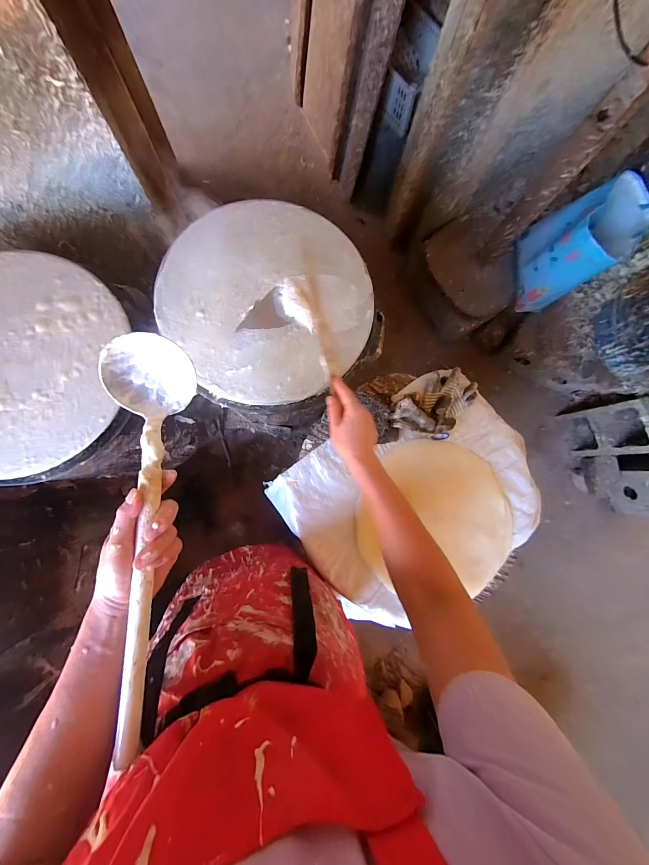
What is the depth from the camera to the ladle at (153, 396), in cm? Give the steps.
Edge pixels: (120, 335), (134, 760)
True size across the line of sight ≈ 44.9 cm
Size in the image = √((134 − 120)² + (760 − 335)²) = 425 px
Focal length ≈ 320 px
Depth = focal length × true size ÷ size in the image = 320 × 44.9 ÷ 425 = 33.8 cm
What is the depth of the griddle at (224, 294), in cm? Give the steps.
Edge pixels: (153, 303), (374, 303)
True size across the line of sight ≈ 39.1 cm
Size in the image = 374 − 153 = 221 px
Depth = focal length × true size ÷ size in the image = 320 × 39.1 ÷ 221 = 56.6 cm
